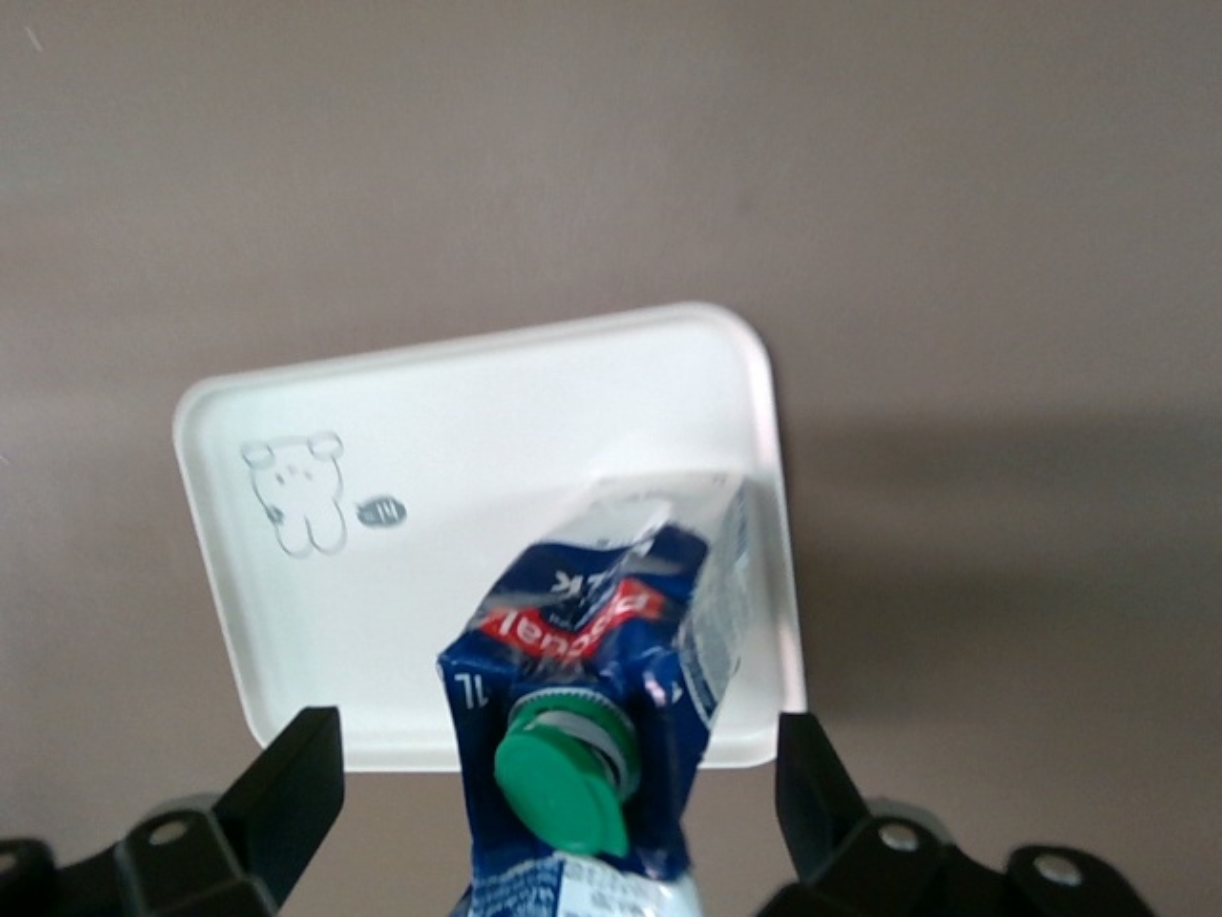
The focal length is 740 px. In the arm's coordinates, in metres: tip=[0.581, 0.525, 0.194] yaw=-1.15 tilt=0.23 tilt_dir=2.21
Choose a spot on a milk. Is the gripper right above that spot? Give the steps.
Milk: at (611, 648)
Going straight down, the gripper lands at: (574, 718)
Offset right in the picture ≈ 0.005 m
Offset up in the picture ≈ 0.010 m
Picture right, in the arm's axes = (cos(yaw), sin(yaw)) = (cos(-1.15), sin(-1.15)) = (0.408, -0.913)
Picture up, in the arm's axes = (-sin(yaw), cos(yaw)) = (0.913, 0.408)
Move = offset right × picture right + offset up × picture up = 0.005 × (0.408, -0.913) + 0.010 × (0.913, 0.408) = (0.011, 0.000) m
New position = tip + move = (0.581, 0.525) + (0.011, 0.000) = (0.592, 0.525) m
Length of the move = √(0.011² + 0.000²) = 0.011 m
Lined up (within 0.02 m)? 0.011 < 0.02, so yes
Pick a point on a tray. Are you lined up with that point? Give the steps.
Tray: at (478, 478)
Going straight down, the gripper lands at: (574, 718)
Offset right in the picture ≈ -0.098 m
Offset up in the picture ≈ 0.020 m
Picture right, in the arm's axes = (cos(yaw), sin(yaw)) = (cos(-1.15), sin(-1.15)) = (0.408, -0.913)
Picture up, in the arm's axes = (-sin(yaw), cos(yaw)) = (0.913, 0.408)
Move = offset right × picture right + offset up × picture up = -0.098 × (0.408, -0.913) + 0.020 × (0.913, 0.408) = (-0.022, 0.098) m
New position = tip + move = (0.581, 0.525) + (-0.022, 0.098) = (0.559, 0.623) m
Length of the move = √((-0.022)² + 0.098²) = 0.100 m
Lined up (within 0.02 m)? 0.100 ≥ 0.02, so no
